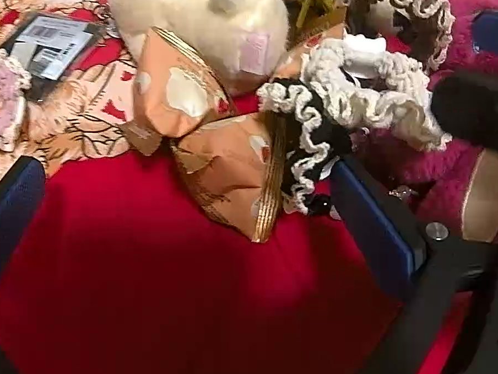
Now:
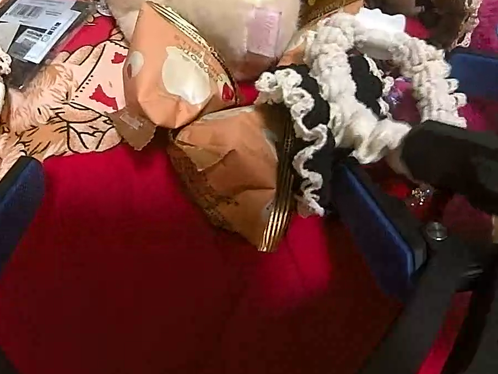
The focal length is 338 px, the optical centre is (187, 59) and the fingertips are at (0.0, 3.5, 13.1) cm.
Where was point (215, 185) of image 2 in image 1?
[208, 185]
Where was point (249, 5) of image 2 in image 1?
[241, 30]
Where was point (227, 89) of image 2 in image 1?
[223, 103]
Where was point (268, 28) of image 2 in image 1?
[257, 50]
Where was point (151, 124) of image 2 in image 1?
[157, 134]
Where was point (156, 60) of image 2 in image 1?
[161, 79]
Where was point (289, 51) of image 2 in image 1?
[279, 69]
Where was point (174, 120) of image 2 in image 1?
[177, 130]
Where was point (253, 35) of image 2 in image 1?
[245, 56]
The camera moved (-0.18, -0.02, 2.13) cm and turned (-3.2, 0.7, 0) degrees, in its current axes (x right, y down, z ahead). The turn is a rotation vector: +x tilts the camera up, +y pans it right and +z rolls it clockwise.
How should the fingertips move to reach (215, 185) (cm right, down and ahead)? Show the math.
Same point in image 1: (208, 185)
Lens distortion: small
Without the rotation = (208, 185) rotated by (3.2, -0.7, 0) degrees = (203, 164)
Shift in y = 164 - 185 = -21 px
Pixels from centre = 164 - 59 = 105 px
Depth = (focal length * move down - pixels from centre * move ahead) / shift = (338 * (-0.02) - 105 * 2.13) / (-21) = (-6.76 - 223.65) / (-21) = -230.41 / (-21) = 11.0 cm
Right of the camera: about 1.0 cm
Down from the camera: about 4.3 cm
Offset = (right, down, depth) - fingertips = (1.0, 4.3, 11.0) - (0.0, 3.5, 13.1) = (1.0, 0.8, -2.1) cm
Is that point where the fingertips would close? yes
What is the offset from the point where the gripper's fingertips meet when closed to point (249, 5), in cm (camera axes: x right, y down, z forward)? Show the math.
Same point in image 1: (241, 30)
Lens distortion: small
Without the rotation = (241, 30) rotated by (3.2, -0.7, 0) degrees = (237, 11)
Shift in x = 237 - 249 = -12 px
Pixels from centre = 237 - 187 = 50 px
Depth = (focal length * move right - pixels from centre * move ahead) / shift = (338 * (-0.18) - 50 * 2.13) / (-12) = (-60.84 - 106.5) / (-12) = -167.34 / (-12) = 13.9 cm
Right of the camera = (x - centre x) * depth / focal length = (249 - 187) * 13.9 / 338 = 2.5 cm
Down from the camera = (y - centre y) * depth / focal length = (5 - 59) * 13.9 / 338 = -2.2 cm
Offset = (right, down, depth) - fingertips = (2.5, -2.2, 13.9) - (0.0, 3.5, 13.1) = (2.5, -5.7, 0.8) cm
Is that point where the fingertips would close? no
